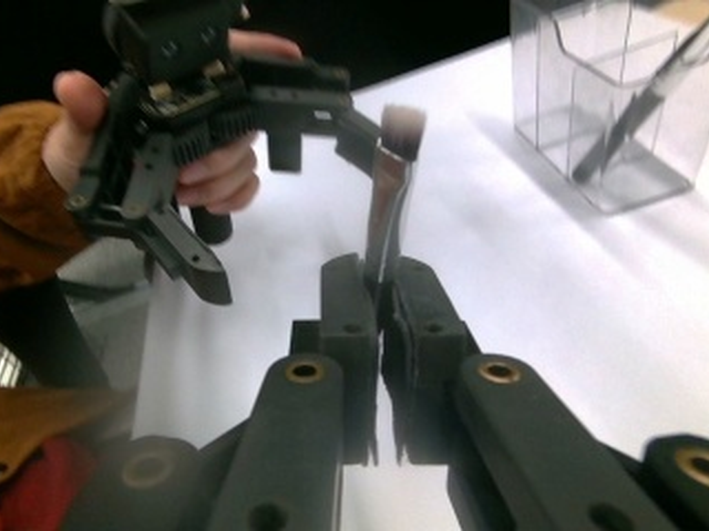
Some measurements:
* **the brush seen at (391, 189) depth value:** 7.8 cm
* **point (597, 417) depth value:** 21.8 cm
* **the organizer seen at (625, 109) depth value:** 25.3 cm
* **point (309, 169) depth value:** 41.7 cm
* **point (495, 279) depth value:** 28.5 cm
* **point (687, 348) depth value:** 23.0 cm
